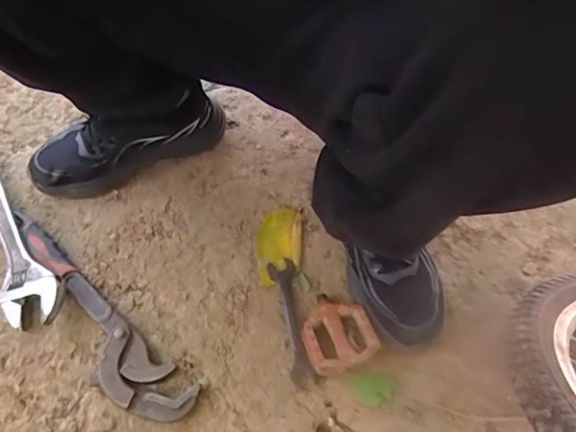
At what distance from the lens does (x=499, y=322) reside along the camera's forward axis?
566mm

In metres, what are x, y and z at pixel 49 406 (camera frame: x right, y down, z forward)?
(-0.252, 0.201, 0.490)

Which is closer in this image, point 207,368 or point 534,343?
point 534,343

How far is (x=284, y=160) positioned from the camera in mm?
683

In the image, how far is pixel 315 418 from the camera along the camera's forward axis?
496 mm

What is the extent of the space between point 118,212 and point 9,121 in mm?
245

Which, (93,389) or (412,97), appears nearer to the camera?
(412,97)

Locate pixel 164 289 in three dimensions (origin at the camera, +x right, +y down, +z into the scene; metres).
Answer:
(-0.150, 0.089, 0.564)

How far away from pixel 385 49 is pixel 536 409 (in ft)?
1.11

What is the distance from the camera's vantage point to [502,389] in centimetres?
52.4

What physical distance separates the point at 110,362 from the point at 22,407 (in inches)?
4.03

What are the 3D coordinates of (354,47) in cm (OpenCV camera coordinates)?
(3.6, -9.3, 25.5)

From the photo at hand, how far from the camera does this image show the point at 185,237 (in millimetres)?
604

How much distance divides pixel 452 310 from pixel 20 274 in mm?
512

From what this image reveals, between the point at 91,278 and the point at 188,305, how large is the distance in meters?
0.12

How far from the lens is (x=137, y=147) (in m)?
0.61

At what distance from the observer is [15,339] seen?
524mm

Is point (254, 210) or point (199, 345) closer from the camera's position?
point (199, 345)

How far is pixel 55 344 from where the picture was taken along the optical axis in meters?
0.52

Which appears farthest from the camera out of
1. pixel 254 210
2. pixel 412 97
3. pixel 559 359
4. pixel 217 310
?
pixel 254 210

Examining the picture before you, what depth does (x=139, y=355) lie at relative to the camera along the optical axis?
507 millimetres

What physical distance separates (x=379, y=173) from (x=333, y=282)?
1.102ft

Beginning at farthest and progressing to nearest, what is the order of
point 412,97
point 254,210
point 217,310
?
point 254,210
point 217,310
point 412,97
